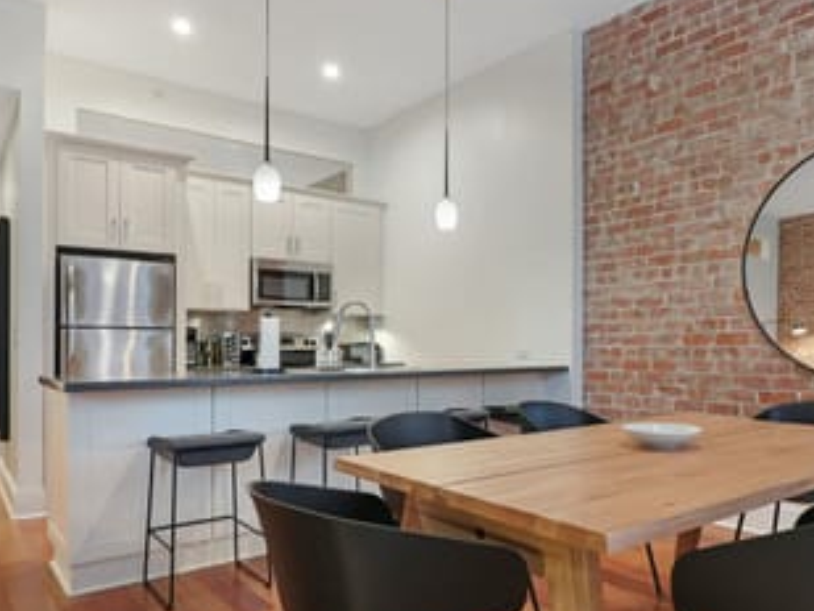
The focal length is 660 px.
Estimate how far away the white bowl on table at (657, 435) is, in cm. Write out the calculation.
Edges: (623, 430), (702, 433)
Real size ≈ 24.2 cm
Apparent size = √((702 − 623)² + (433 − 430)²) = 79 px
Depth = focal length × real size / apparent size = 660 × 24.2 / 79 = 202.2 cm
